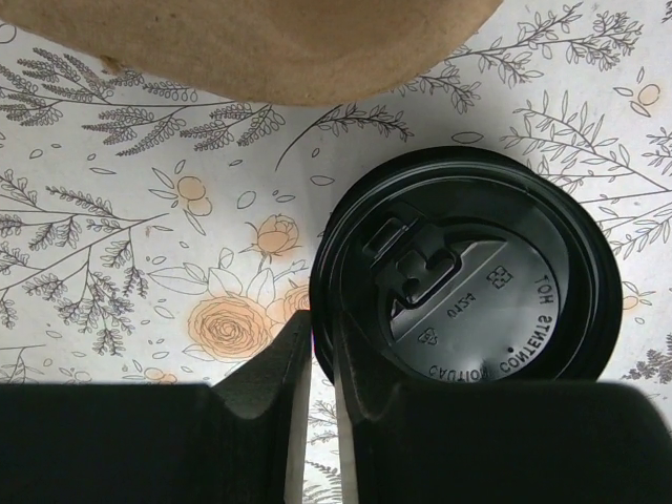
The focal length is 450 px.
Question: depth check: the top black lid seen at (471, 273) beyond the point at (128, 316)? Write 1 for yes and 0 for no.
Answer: 0

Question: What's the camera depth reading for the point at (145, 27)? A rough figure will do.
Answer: 7 cm.

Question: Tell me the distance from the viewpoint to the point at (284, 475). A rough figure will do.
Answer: 7 cm.

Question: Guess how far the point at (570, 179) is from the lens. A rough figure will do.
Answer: 18 cm.

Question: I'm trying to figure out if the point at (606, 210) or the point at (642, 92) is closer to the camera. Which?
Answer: The point at (642, 92).

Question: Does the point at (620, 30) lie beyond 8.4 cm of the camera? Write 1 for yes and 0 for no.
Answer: 1

